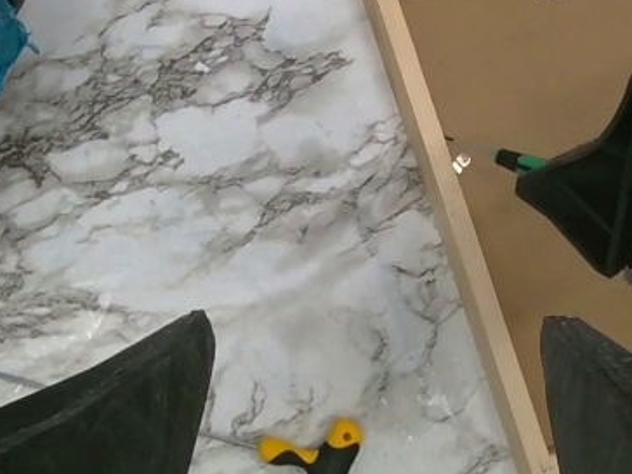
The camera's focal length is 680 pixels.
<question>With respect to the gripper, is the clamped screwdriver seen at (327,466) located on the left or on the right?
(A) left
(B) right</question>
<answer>(A) left</answer>
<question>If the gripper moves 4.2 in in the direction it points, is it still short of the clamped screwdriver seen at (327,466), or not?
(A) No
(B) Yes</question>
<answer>(A) No</answer>
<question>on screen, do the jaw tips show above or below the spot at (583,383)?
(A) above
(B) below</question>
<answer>(A) above</answer>
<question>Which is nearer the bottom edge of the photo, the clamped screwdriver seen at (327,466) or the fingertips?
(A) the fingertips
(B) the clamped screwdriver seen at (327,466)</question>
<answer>(B) the clamped screwdriver seen at (327,466)</answer>
